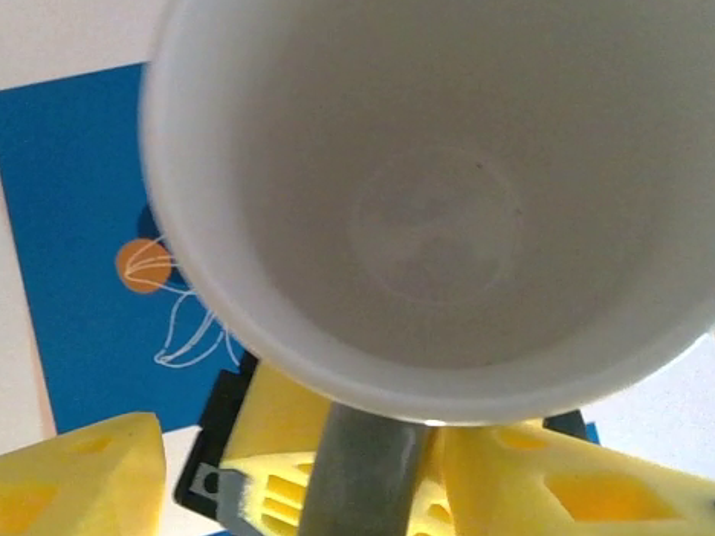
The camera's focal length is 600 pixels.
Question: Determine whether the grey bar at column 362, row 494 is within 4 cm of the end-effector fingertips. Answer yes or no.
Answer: Yes

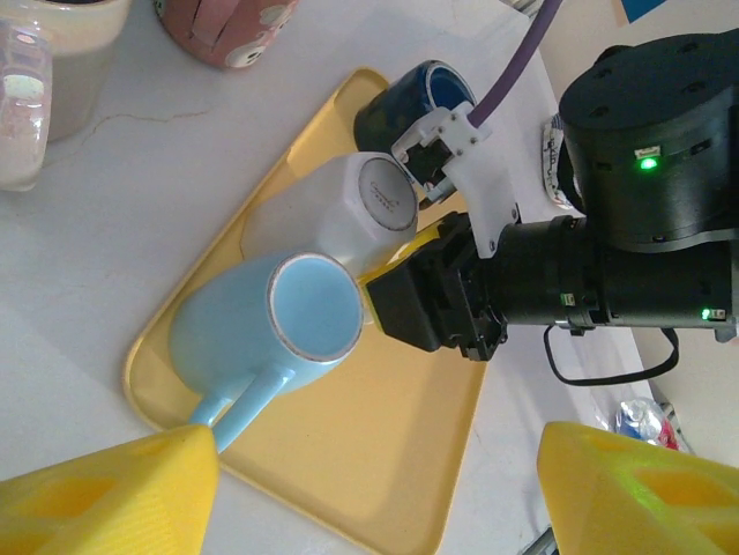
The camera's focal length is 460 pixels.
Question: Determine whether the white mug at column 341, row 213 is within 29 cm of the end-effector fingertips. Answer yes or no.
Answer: Yes

